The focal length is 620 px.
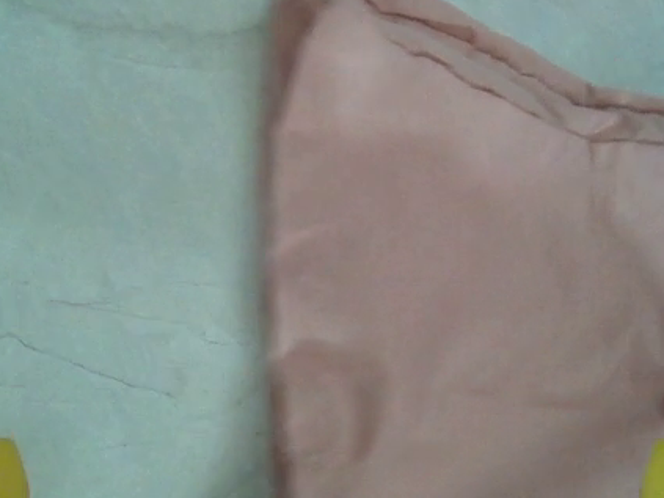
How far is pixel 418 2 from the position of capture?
0.348 metres

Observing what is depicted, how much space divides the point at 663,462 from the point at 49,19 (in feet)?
0.763

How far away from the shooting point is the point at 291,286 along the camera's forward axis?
0.817 ft

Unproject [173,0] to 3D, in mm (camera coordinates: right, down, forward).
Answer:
(-67, -105, 257)

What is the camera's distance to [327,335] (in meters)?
0.256

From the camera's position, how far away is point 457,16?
36.5 cm

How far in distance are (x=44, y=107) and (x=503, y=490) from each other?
26.6cm

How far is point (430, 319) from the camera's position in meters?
0.305

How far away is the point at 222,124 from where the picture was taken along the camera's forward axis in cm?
26.0

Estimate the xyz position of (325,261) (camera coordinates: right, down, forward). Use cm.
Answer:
(-0.3, 0.5, 26.1)

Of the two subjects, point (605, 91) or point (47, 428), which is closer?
point (47, 428)

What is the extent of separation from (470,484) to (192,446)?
0.141 metres

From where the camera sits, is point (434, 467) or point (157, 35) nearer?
point (157, 35)

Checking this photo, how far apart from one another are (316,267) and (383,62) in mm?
107

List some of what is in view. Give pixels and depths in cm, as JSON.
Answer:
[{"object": "pink shorts", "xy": [495, 302], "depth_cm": 33.6}]

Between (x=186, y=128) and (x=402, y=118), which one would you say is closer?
(x=186, y=128)

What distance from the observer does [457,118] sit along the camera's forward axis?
33.3 centimetres

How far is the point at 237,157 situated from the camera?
26.1 centimetres
